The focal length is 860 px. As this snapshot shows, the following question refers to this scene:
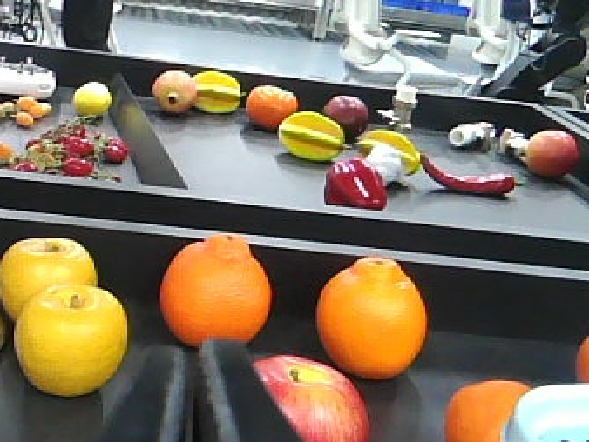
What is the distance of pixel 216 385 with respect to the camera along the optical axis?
4.00 inches

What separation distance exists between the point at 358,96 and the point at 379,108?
0.044m

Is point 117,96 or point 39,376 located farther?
point 117,96

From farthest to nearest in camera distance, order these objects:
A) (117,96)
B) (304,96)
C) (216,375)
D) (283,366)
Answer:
1. (304,96)
2. (117,96)
3. (283,366)
4. (216,375)

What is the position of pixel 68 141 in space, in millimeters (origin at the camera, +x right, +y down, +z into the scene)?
(-304, -107, 1133)

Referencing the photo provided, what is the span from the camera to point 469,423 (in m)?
0.615

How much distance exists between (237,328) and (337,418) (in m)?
0.189

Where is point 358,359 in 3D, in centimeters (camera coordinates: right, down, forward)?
(5.2, 11.5, 73.3)

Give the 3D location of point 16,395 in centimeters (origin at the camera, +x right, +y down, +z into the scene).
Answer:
(-20.4, 12.9, 62.1)

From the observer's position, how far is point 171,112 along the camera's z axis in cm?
147.6

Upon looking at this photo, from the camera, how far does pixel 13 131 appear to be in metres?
1.231

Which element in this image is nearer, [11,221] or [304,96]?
[11,221]

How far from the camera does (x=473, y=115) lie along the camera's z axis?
5.401 feet

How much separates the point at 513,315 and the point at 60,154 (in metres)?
0.589

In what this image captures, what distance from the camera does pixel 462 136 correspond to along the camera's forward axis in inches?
61.26

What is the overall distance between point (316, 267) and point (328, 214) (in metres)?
0.117

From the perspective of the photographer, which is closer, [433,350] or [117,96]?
[433,350]

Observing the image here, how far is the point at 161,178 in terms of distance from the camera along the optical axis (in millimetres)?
1114

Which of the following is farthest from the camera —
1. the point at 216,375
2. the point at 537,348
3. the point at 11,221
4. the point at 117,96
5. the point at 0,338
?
the point at 117,96

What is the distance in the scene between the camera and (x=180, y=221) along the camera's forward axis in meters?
0.899

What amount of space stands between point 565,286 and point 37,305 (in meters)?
0.512

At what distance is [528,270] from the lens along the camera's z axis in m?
0.869

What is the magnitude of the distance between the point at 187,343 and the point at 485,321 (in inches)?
12.16
